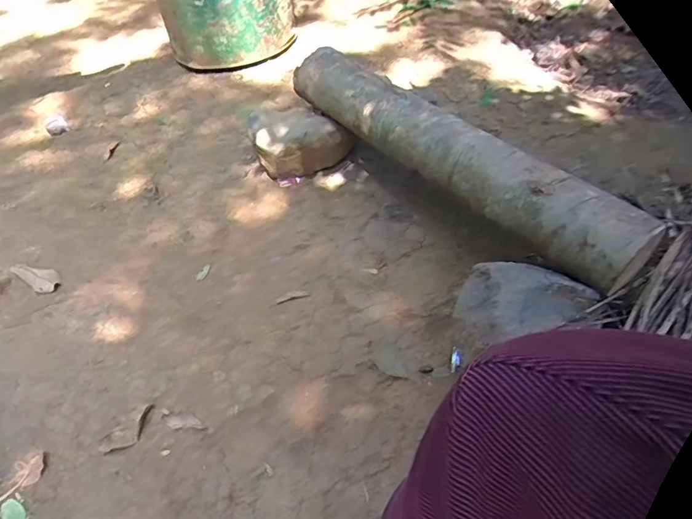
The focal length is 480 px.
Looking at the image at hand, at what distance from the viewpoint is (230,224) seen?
4.473 ft

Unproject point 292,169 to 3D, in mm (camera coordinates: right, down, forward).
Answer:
(-161, -271, 1440)

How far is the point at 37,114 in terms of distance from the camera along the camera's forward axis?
2.064 m

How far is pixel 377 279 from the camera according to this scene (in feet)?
3.751

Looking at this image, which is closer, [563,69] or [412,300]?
[412,300]

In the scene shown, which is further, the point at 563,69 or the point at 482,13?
the point at 482,13

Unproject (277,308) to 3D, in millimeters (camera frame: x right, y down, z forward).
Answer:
(-161, 115, 1128)

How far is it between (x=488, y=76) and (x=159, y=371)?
4.683 ft

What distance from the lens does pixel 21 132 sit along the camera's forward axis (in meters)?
1.959

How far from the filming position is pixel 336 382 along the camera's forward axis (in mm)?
978

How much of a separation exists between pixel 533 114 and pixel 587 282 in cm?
79.3

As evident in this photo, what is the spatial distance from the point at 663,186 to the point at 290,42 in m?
1.834

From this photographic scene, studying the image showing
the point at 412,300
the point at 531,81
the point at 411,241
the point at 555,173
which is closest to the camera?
the point at 555,173

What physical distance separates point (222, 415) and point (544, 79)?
1.505 m

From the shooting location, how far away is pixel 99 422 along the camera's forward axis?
0.984 meters

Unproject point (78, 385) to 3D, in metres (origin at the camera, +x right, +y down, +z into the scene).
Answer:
(-0.588, 0.277, 1.052)

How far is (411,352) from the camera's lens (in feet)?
3.248

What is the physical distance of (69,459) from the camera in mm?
936

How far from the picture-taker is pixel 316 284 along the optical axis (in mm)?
1149

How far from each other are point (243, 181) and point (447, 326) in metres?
0.862

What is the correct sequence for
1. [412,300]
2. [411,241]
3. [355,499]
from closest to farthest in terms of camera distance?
1. [355,499]
2. [412,300]
3. [411,241]

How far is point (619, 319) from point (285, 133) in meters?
0.980

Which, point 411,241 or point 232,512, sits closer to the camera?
point 232,512
